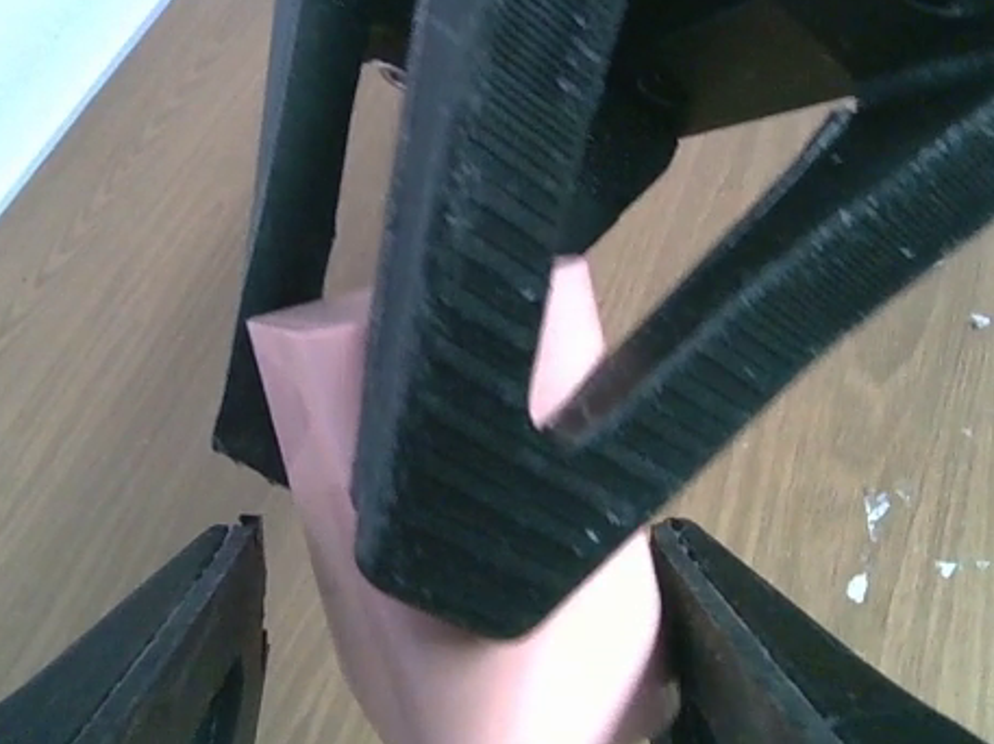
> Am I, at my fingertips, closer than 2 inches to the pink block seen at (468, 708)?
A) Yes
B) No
A)
